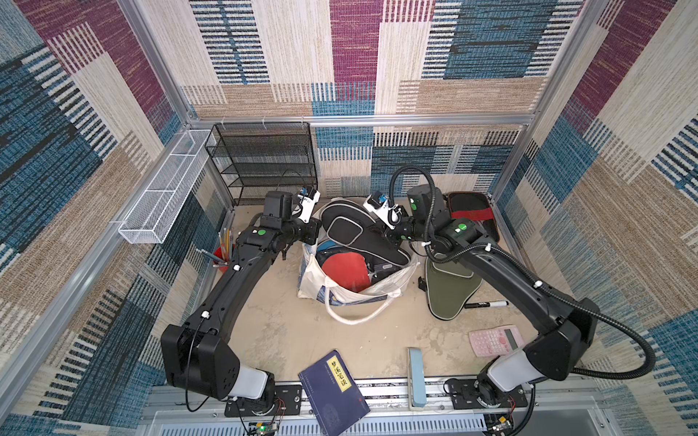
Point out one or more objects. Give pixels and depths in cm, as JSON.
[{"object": "black wire mesh shelf", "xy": [274, 159], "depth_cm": 111.7}]
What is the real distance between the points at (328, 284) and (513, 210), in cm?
88.6
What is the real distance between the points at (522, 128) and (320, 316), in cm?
98.3
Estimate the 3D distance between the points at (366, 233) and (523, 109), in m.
0.732
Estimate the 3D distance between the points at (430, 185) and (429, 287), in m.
0.517
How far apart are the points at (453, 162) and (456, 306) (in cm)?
58.2
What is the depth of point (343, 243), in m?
0.822
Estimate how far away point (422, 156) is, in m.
1.110
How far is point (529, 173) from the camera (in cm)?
102.7
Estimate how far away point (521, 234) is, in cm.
108.3
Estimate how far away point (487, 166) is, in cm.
115.3
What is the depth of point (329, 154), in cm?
110.1
